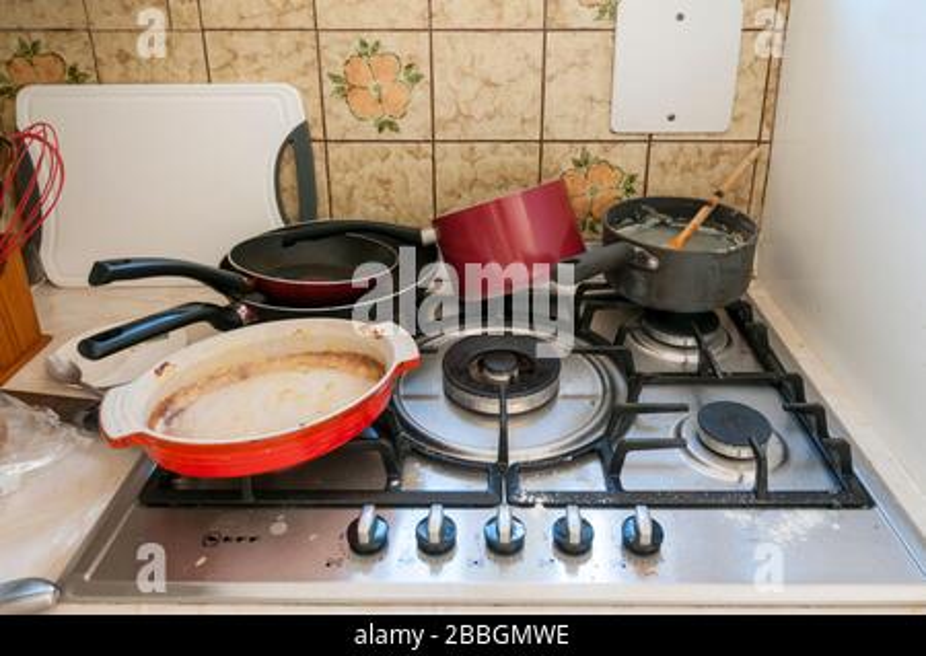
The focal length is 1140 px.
Input: What is the distance between the camera and the gas burner near (531, 397)? Roughly is fine.
Output: about 109 cm
Input: Of the white cutting board leaning on wall near (161, 169) and the red enamel pan with white interior near (262, 397), which lies nearer to the camera?
Output: the red enamel pan with white interior
Input: What's the z-distance of the wooden spoon from the camera? Roughly is fine.
Output: about 128 cm
Input: From the camera, how far is the black frying pan near (247, 297)? Roughly is fine.
Output: about 116 cm
Input: Length of the straight line joining the white cutting board leaning on wall near (161, 169) and the red enamel pan with white interior near (262, 397)? Roughly is fine.
Output: about 41 cm
